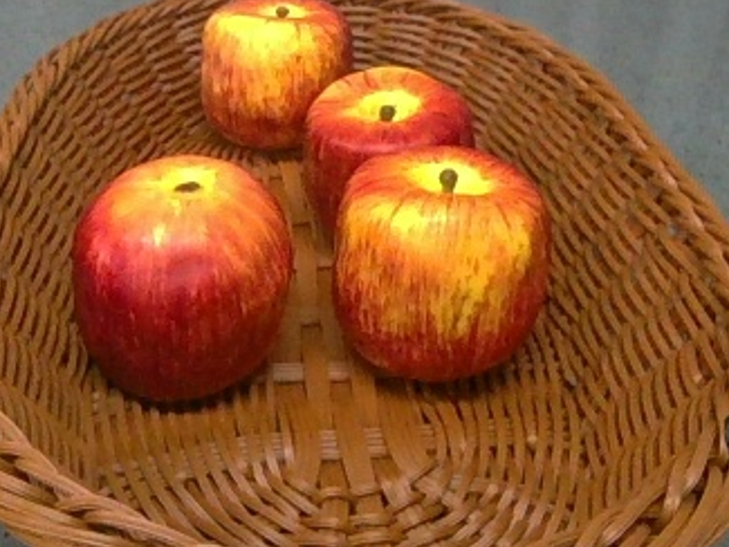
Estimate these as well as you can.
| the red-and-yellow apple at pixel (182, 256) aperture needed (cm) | 6.4 |
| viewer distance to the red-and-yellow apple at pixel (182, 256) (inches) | 10.0 |
